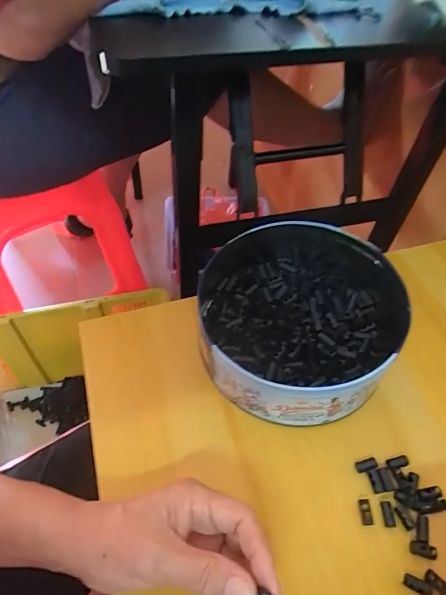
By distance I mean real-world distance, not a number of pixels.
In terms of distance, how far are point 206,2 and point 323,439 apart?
459 mm

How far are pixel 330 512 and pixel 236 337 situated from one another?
6.56 inches

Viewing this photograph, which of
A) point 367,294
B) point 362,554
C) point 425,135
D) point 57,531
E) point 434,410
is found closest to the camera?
point 57,531

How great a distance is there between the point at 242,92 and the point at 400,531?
51.8 cm

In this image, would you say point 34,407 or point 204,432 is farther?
point 34,407

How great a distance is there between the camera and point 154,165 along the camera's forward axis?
1.240 metres

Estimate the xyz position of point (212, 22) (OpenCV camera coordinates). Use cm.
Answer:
(-1.1, -28.5, 40.2)

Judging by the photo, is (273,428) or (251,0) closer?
(273,428)

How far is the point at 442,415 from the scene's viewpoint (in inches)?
14.33

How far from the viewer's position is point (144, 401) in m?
0.372

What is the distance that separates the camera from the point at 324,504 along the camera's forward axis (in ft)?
1.033

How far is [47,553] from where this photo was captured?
0.255 meters

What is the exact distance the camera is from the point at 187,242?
97.0cm

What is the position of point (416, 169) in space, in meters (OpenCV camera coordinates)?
(0.275, -0.183, 0.553)

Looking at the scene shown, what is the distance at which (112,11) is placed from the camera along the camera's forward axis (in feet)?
1.283

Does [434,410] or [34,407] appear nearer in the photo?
[434,410]

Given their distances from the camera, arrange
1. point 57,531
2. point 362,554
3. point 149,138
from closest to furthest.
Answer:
1. point 57,531
2. point 362,554
3. point 149,138

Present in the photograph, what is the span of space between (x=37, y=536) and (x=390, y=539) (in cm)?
25.7

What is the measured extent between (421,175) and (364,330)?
31.2 centimetres

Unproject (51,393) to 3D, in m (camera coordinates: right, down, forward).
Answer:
(-0.393, 0.221, 0.892)

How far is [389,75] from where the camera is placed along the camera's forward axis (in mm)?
654

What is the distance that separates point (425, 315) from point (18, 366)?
789 millimetres

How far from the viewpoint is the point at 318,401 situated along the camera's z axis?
1.018 ft
